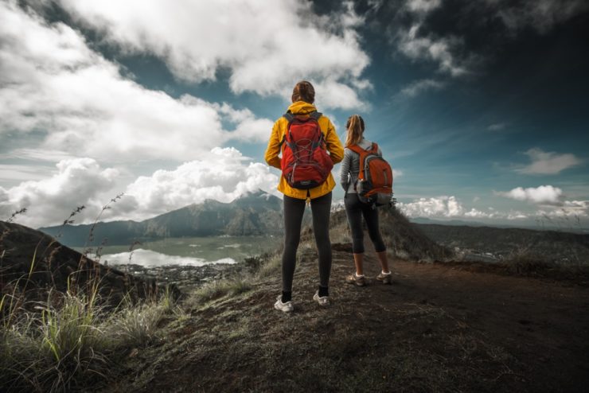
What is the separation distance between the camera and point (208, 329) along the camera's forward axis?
2617 mm

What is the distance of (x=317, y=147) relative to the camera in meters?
2.67

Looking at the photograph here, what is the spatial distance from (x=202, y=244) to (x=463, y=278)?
8168 centimetres

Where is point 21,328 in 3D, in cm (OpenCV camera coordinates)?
(-258, 125, 240)

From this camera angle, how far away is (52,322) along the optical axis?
7.22ft

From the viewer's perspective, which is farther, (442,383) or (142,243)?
(142,243)

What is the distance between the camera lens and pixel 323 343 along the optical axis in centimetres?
207

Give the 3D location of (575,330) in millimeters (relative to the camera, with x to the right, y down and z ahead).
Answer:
(2716, 1295, 2445)

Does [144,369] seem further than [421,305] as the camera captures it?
No

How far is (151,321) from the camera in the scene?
2.91m

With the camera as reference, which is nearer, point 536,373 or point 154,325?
point 536,373

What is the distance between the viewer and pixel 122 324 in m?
2.57

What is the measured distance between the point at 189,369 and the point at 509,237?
18.0 meters

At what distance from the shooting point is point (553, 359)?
186 cm

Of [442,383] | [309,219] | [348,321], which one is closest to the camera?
[442,383]

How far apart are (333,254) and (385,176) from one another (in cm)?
368

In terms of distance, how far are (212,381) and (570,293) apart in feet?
16.0

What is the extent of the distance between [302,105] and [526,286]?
458cm

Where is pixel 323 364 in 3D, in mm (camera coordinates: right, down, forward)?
(207, 1197, 1802)

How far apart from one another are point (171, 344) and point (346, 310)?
1749 millimetres

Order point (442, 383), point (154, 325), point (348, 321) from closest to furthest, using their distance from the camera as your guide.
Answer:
point (442, 383), point (348, 321), point (154, 325)

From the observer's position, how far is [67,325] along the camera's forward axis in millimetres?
2109

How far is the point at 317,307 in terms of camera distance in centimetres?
282
